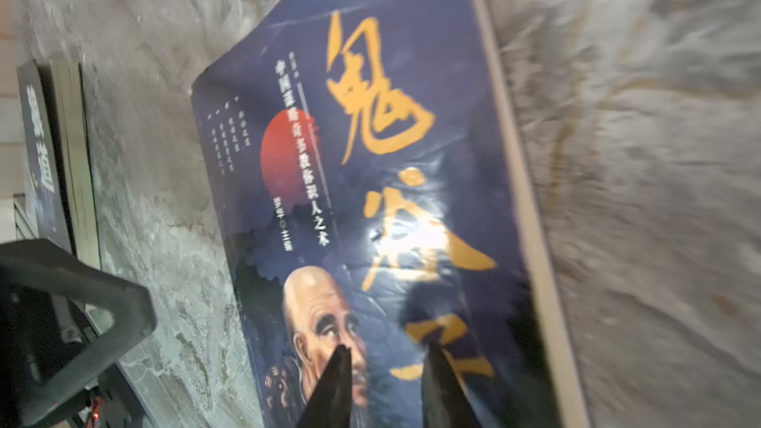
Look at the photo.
> Before approaching the navy book located at 374,203, how far must I move horizontally and vertically to be lined up, in cm? Answer in a sentence.
The move is 0.6 centimeters to the left and 3.4 centimeters up.
> Distance of the navy book located at 374,203 from the lens, in cm? Answer in a sentence.
It's about 10.5 centimeters away.
